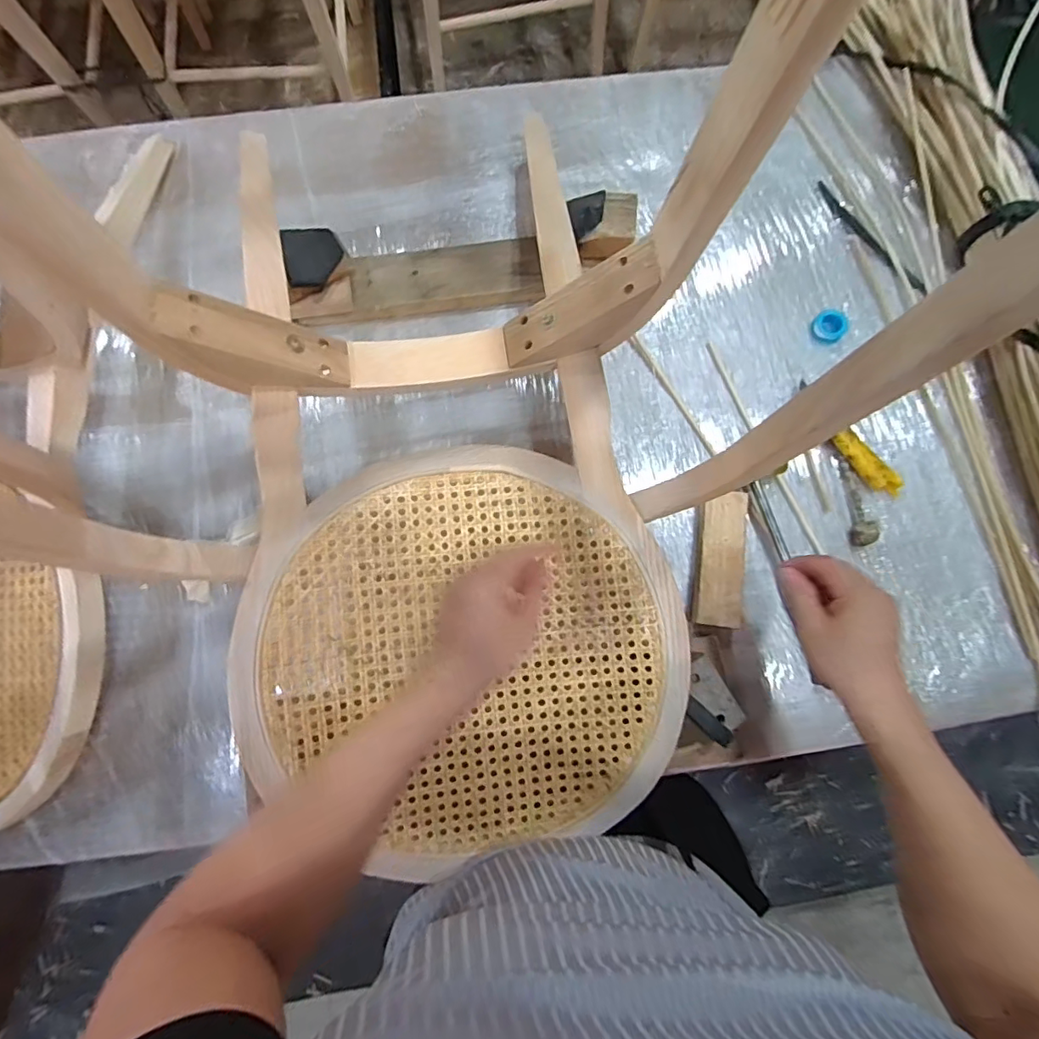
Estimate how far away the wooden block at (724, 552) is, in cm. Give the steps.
Endpoints: (725, 494), (717, 629)
True span ≈ 16.2 cm
Apparent span = √((725 − 717)² + (629 − 494)²) = 135 px
Focal length ≈ 540 px
Distance from the camera = focal length × true span / apparent span = 540 × 16.2 / 135 = 64.8 cm
